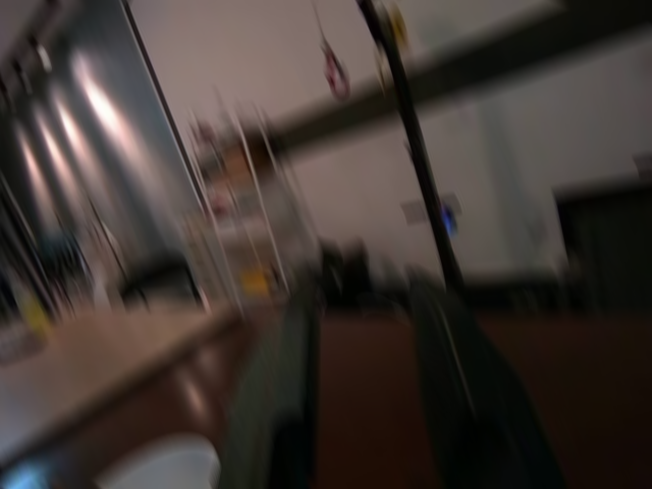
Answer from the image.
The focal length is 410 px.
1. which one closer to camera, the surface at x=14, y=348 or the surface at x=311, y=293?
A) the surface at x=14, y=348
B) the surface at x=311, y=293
B
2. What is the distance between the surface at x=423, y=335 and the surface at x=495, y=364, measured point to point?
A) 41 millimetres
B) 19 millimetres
B
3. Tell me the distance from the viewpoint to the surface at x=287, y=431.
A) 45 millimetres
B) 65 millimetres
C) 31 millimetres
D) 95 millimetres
B
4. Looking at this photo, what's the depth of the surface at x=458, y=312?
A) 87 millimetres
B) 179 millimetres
A
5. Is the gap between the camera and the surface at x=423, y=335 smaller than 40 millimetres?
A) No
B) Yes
A
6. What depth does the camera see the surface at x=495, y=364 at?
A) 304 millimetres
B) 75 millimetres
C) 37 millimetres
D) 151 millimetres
B
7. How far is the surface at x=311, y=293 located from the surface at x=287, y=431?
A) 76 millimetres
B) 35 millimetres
B
